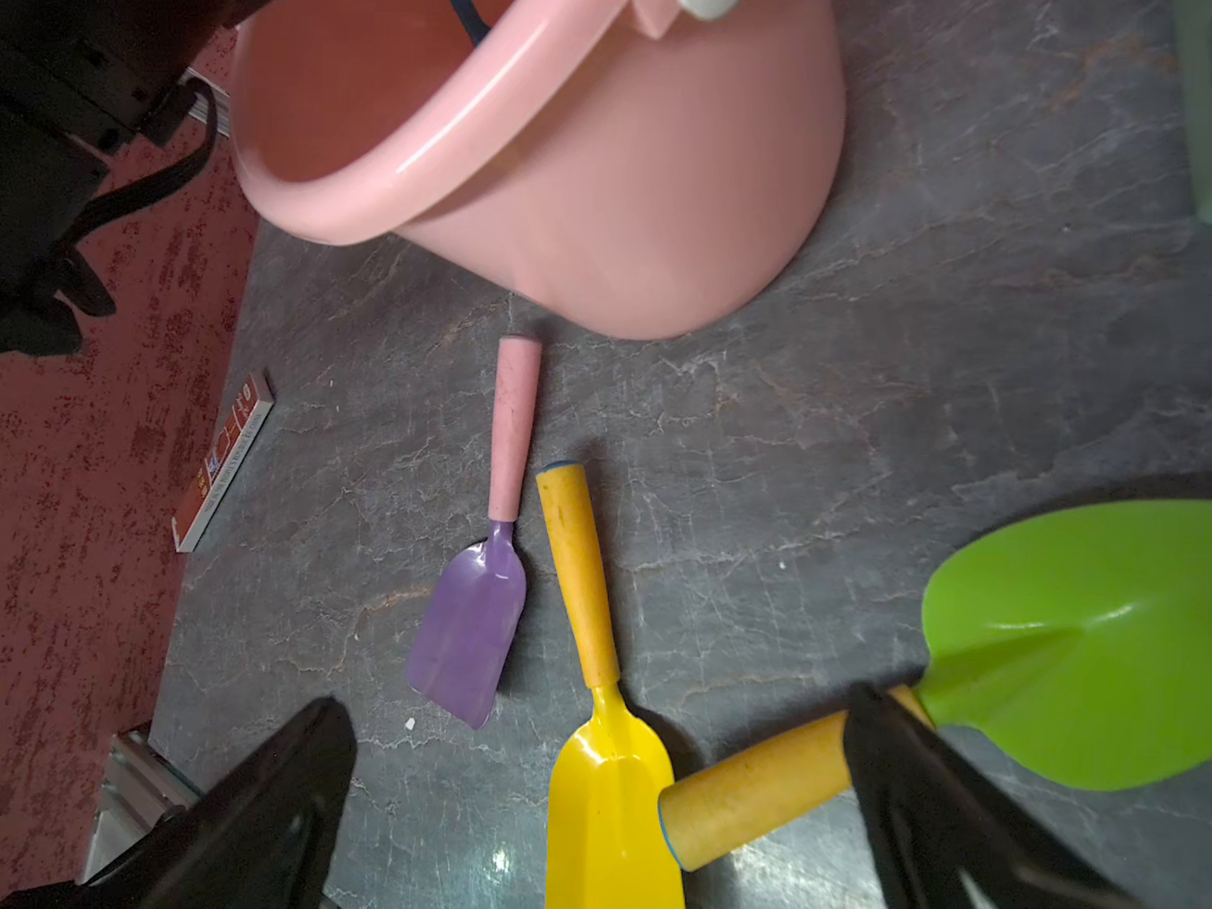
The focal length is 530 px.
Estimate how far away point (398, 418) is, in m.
0.411
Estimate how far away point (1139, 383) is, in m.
0.177
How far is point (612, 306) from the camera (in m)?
0.226
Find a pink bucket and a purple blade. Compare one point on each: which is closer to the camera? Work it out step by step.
Pink bucket: pixel (609, 156), depth: about 14.9 cm
Purple blade: pixel (456, 657), depth: about 30.8 cm
Comparison: 14.9 < 30.8
Answer: pink bucket
